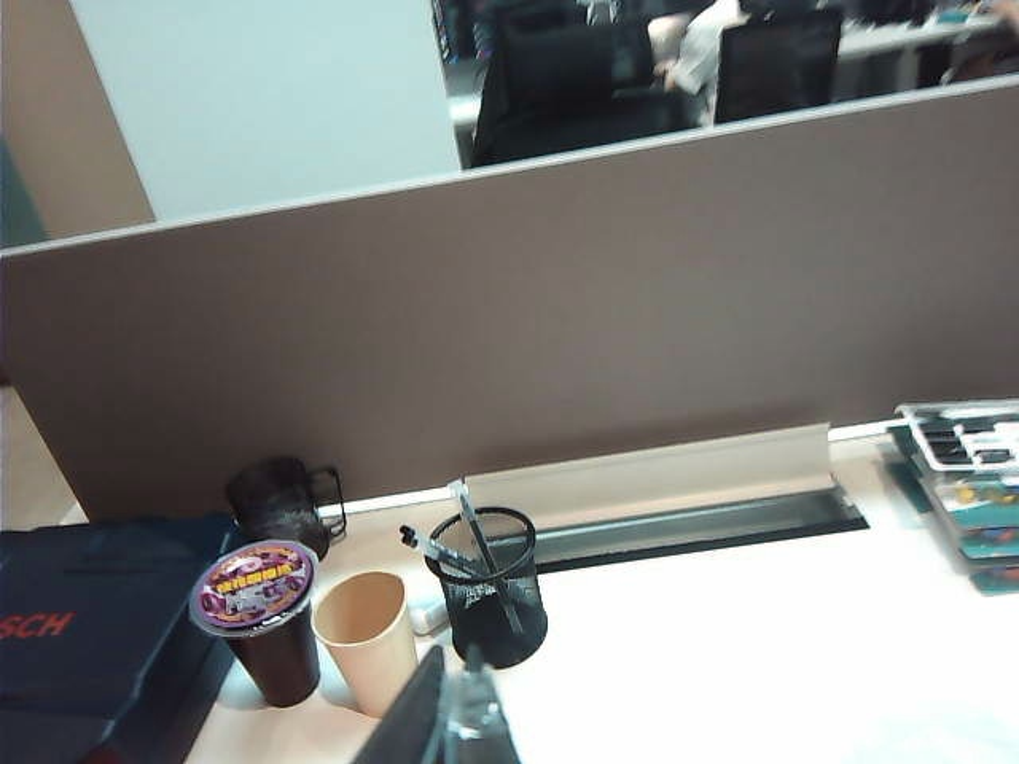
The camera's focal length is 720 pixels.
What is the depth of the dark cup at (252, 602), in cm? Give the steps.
Real size ≈ 10.9 cm
Endpoints: (250, 545), (256, 685)
Apparent size = √((256 - 250)² + (685 - 545)²) = 140 px
Depth = focal length × real size / apparent size = 720 × 10.9 / 140 = 56.1 cm
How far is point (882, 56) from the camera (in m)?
2.56
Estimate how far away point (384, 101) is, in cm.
211.6
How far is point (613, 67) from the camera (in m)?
1.75
